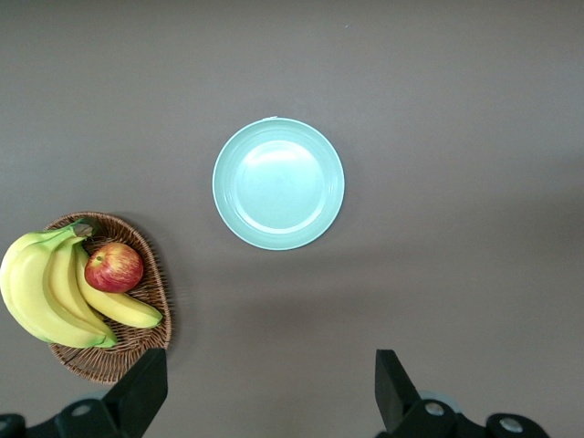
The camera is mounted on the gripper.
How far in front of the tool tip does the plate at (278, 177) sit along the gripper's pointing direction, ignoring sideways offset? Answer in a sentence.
Only counting the approach direction, the plate at (278, 177) is forward of the fingertip plane by 392 millimetres.
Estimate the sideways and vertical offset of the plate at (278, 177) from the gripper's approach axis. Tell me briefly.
It's 15 millimetres left and 98 millimetres up.
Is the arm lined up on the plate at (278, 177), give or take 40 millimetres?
Nope
